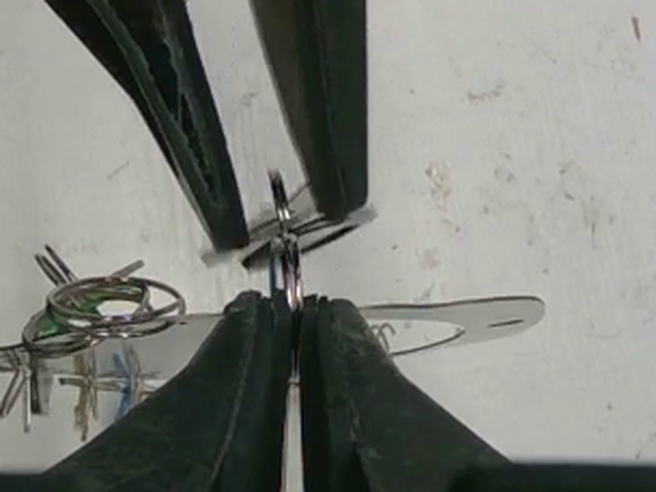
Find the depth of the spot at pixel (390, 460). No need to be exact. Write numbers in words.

Eighty-one millimetres.

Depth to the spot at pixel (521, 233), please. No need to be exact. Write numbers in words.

Four hundred twenty-two millimetres.

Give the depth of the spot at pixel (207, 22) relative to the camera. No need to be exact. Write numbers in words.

Four hundred six millimetres.

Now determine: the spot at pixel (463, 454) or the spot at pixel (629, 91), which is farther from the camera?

The spot at pixel (629, 91).

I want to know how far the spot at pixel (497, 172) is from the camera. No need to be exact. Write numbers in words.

Four hundred twenty-six millimetres.

